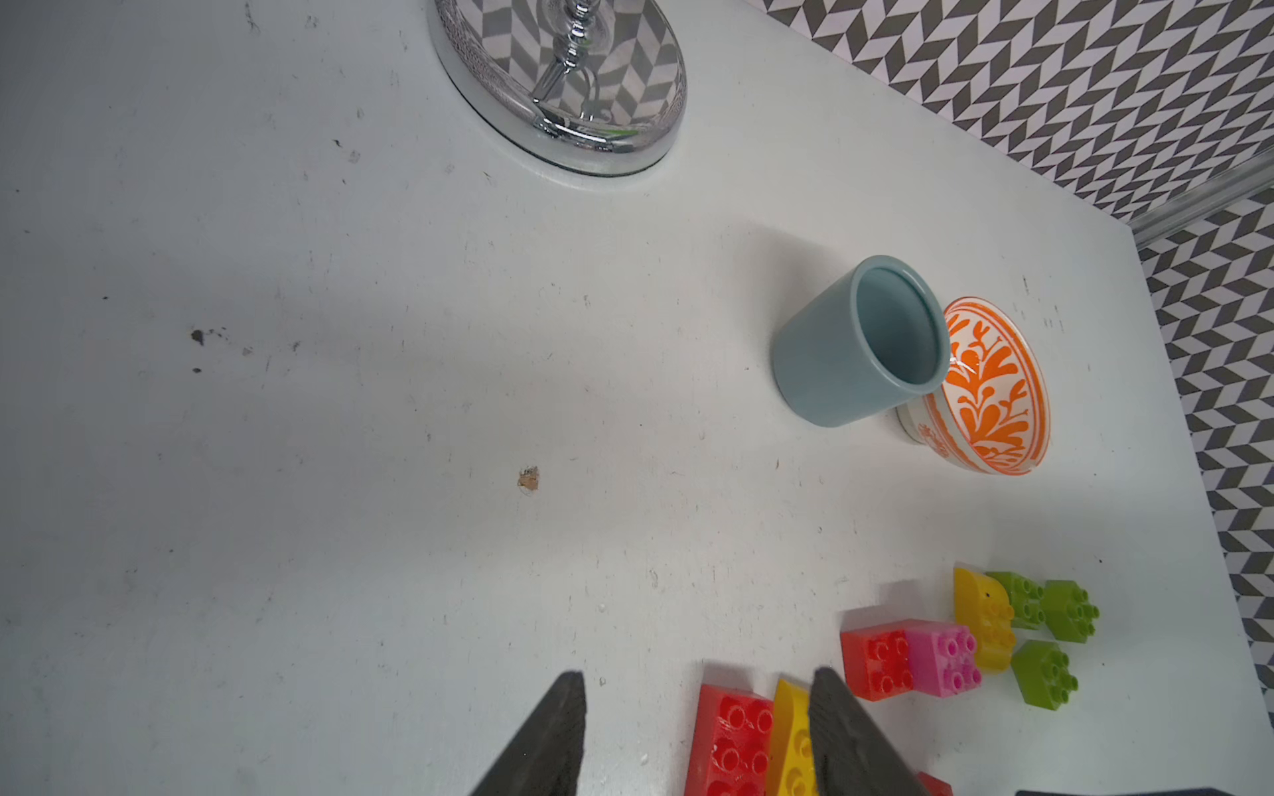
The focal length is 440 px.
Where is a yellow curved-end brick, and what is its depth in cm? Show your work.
Pixel: (984, 609)
Endpoints: (957, 621), (1012, 616)
Span in the image = sqrt((1012 - 957)^2 + (621 - 616)^2) = 55 px
Physical span ≈ 3.7 cm
Depth = focal length * physical span / span in the image = 440 * 3.7 / 55 = 29.6 cm
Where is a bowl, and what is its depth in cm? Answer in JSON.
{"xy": [984, 421], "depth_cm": 33.8}
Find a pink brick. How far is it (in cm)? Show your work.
Pixel: (944, 672)
Endpoints: (908, 661), (974, 654)
Span in the image = sqrt((974 - 908)^2 + (661 - 654)^2) = 66 px
Physical span ≈ 3.7 cm
Depth = focal length * physical span / span in the image = 440 * 3.7 / 66 = 24.7 cm
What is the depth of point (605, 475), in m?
0.230
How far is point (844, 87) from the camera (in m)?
0.413
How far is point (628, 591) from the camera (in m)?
0.221
